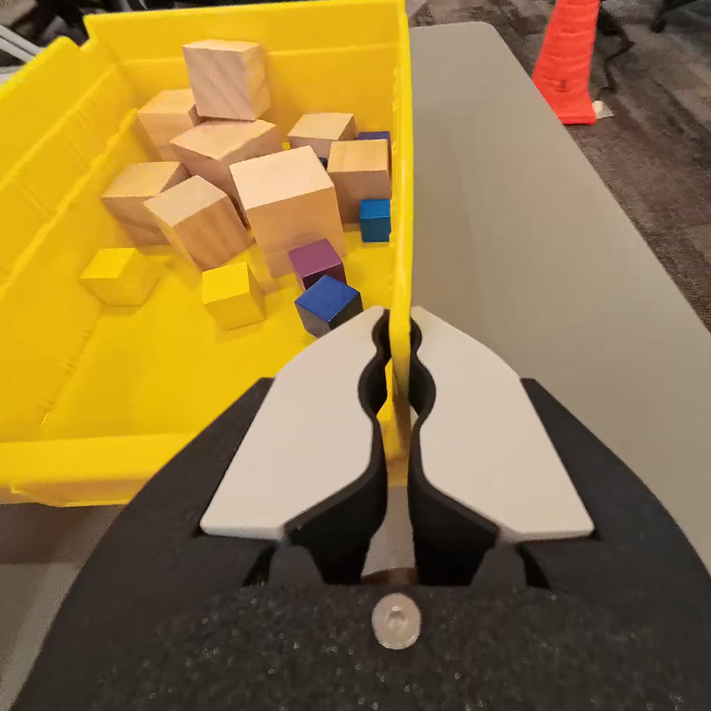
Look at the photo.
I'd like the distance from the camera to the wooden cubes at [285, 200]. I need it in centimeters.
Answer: around 22.4 centimeters
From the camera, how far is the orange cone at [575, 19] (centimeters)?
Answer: around 127.9 centimeters
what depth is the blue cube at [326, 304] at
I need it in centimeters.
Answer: around 21.1 centimeters
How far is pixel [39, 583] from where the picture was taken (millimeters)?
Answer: around 188 millimeters
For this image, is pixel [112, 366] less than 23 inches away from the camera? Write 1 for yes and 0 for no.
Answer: 1
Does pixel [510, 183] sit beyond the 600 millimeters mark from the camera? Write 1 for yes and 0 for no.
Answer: 0
